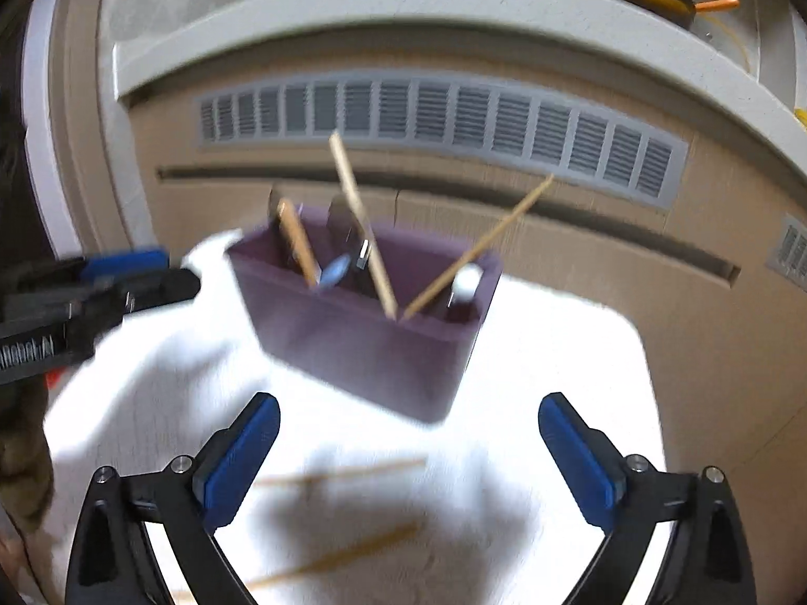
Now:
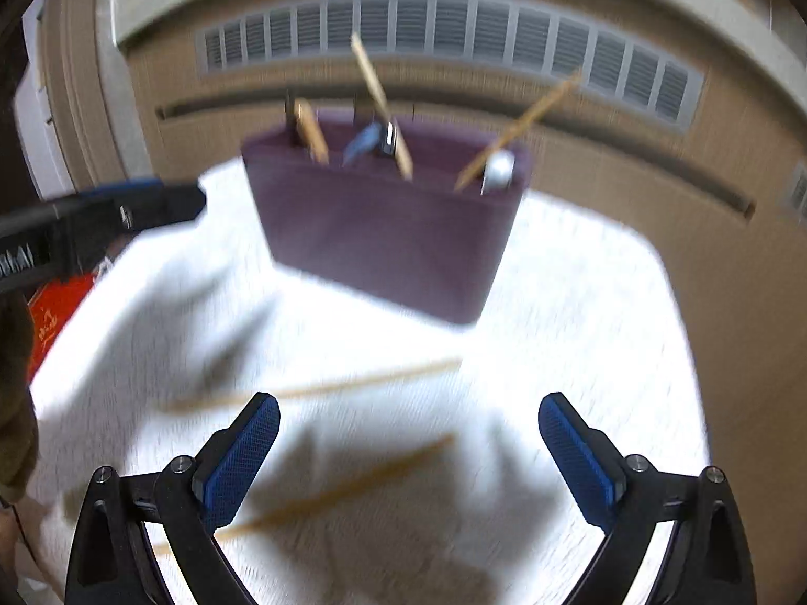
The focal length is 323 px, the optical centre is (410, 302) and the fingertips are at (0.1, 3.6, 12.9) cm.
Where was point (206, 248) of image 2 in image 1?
[200, 325]
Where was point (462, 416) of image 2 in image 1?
[433, 496]
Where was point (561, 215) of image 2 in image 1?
[538, 299]
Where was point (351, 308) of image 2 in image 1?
[331, 403]
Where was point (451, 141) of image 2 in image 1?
[424, 251]
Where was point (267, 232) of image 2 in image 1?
[254, 322]
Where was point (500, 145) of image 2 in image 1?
[468, 260]
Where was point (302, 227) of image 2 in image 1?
[285, 324]
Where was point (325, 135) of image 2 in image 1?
[307, 232]
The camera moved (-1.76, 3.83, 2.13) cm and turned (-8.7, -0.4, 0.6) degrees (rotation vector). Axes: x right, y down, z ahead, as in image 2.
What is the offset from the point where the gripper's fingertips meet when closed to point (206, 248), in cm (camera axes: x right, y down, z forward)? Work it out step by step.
Same point in image 1: (200, 325)
Lens distortion: too large to triangulate
Depth ≈ 26.5 cm
Right of the camera ≈ -19.8 cm
Down from the camera ≈ -5.2 cm
Offset = (right, down, depth) - fingertips = (-19.8, -5.2, 26.5) - (0.1, 3.6, 12.9) = (-19.9, -8.8, 13.6) cm
Between the fingers? no
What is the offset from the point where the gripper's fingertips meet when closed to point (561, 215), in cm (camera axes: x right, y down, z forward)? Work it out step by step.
Same point in image 1: (538, 299)
Lens distortion: too large to triangulate
Depth ≈ 30.4 cm
Right of the camera ≈ 15.9 cm
Down from the camera ≈ -9.1 cm
Offset = (right, down, depth) - fingertips = (15.9, -9.1, 30.4) - (0.1, 3.6, 12.9) = (15.8, -12.7, 17.5) cm
Between the fingers? no
